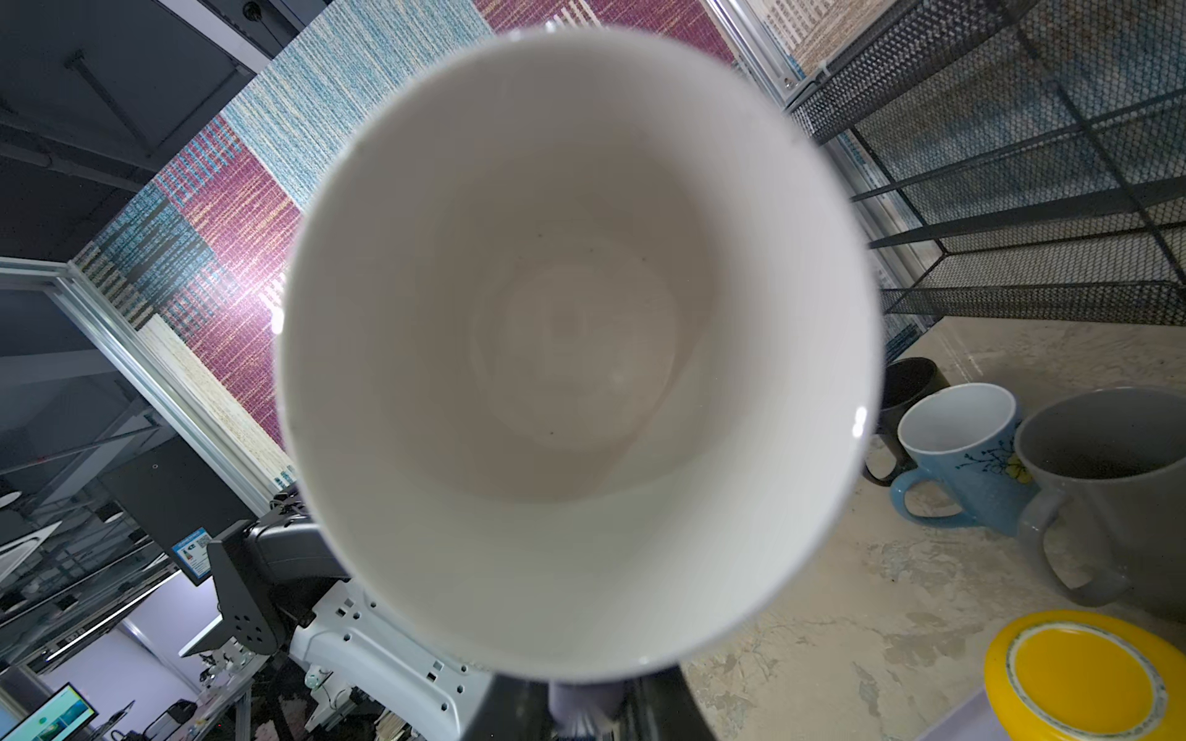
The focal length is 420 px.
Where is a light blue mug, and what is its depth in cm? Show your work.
Position in the image: (957, 430)
Opposite edges: (959, 527), (976, 383)
Apparent size = √((976 - 959)² + (527 - 383)²) = 145 px
Real size ≈ 11.8 cm
Depth = focal length × real size / apparent size = 420 × 11.8 / 145 = 34.2 cm
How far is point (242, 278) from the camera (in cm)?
65.4
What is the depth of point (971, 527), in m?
0.358
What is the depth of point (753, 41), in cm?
63.4
